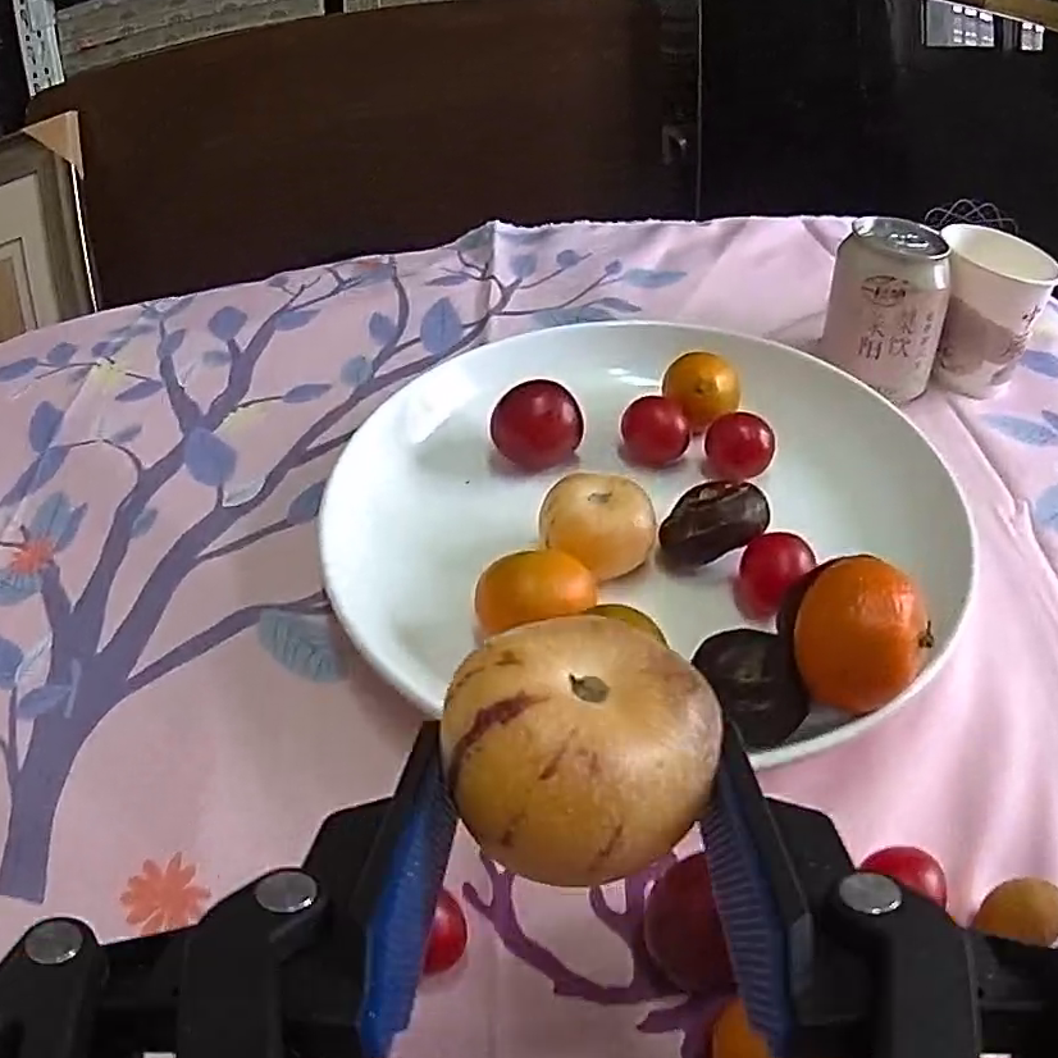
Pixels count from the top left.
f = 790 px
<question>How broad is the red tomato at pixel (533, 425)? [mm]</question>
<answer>About 39 mm, judging by the image.</answer>
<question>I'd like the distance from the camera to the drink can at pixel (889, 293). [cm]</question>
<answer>35.7 cm from the camera.</answer>
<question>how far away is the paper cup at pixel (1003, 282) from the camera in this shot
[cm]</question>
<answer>About 34.9 cm.</answer>
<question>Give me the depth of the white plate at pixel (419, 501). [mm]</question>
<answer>Close to 329 mm.</answer>
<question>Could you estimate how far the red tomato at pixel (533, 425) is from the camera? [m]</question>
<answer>Looks like 0.329 m.</answer>
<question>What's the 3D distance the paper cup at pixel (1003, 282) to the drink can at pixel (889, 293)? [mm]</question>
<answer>Approximately 66 mm.</answer>
